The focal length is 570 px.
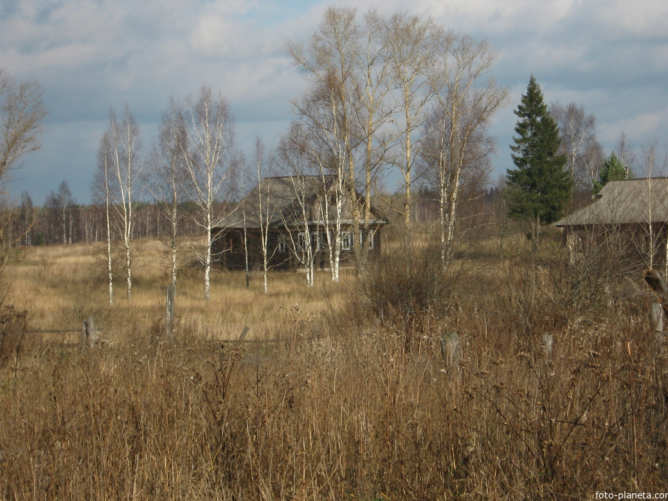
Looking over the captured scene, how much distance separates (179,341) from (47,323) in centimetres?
986

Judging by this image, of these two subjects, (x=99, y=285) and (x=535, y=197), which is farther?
(x=535, y=197)

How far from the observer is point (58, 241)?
78439 millimetres

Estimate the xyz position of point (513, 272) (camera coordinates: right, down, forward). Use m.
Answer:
(3.00, 0.37, 9.48)

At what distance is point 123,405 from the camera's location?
410 centimetres

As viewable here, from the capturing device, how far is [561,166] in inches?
1438

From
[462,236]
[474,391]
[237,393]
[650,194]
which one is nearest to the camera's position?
[474,391]

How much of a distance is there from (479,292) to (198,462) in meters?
7.41

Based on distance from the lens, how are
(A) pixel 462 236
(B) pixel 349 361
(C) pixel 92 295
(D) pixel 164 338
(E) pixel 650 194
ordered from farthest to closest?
(C) pixel 92 295 → (E) pixel 650 194 → (A) pixel 462 236 → (D) pixel 164 338 → (B) pixel 349 361

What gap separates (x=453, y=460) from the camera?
3485 millimetres

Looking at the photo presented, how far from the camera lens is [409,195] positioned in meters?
22.9

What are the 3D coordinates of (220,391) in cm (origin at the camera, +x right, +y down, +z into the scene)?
(-84, 105, 420)

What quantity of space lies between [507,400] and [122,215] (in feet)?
79.0

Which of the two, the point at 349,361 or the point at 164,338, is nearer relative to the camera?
the point at 349,361

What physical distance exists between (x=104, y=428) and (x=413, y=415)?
6.95ft

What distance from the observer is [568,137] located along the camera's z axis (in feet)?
158

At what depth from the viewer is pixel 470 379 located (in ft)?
14.3

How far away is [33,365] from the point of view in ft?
16.7

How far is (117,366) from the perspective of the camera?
4.69 m

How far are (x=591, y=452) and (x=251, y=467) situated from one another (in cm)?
204

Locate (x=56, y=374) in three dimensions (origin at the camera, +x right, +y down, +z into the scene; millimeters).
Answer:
(-2207, 986, 4513)

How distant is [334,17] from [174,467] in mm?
22270

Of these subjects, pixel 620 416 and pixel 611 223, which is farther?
pixel 611 223
